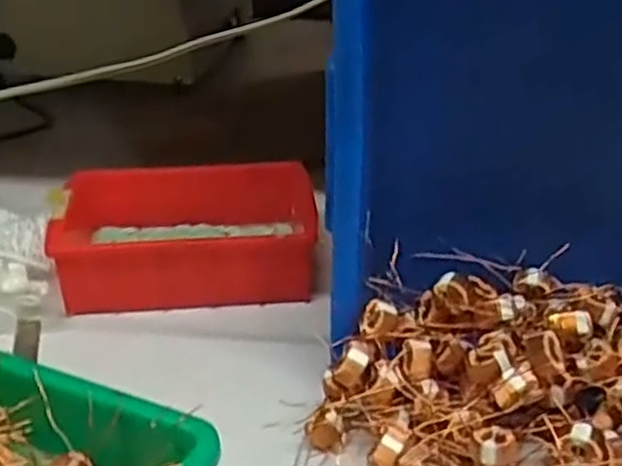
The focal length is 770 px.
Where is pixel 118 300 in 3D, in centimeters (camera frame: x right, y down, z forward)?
(-14.2, 5.0, 57.4)

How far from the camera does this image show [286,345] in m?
0.606

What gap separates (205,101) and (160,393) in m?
0.402

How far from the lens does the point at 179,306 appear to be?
1.906 ft

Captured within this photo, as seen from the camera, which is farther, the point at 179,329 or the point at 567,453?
the point at 179,329

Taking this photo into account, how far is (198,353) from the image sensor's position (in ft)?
1.987

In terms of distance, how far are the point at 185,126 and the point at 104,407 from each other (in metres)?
0.498

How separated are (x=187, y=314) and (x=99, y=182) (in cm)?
12.9

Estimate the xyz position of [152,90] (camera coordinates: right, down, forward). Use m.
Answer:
(-0.189, -0.170, 0.926)

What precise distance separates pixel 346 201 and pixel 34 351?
0.269 meters

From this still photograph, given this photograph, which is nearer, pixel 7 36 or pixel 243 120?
pixel 243 120

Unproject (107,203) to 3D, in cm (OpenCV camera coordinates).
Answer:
(-16.6, -2.4, 63.3)

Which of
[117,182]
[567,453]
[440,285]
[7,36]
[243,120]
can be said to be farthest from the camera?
[7,36]

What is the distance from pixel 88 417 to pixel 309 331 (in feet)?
0.710

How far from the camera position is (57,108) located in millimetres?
905

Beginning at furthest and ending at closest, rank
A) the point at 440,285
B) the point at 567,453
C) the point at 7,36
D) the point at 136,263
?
the point at 7,36 > the point at 136,263 > the point at 440,285 > the point at 567,453

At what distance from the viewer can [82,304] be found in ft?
1.870

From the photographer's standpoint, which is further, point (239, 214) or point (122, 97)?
point (122, 97)

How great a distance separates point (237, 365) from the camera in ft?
1.996

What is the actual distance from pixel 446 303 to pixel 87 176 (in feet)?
1.043

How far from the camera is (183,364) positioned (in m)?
0.603

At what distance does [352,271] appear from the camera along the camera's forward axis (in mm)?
464

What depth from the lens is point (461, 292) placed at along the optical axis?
0.449 metres
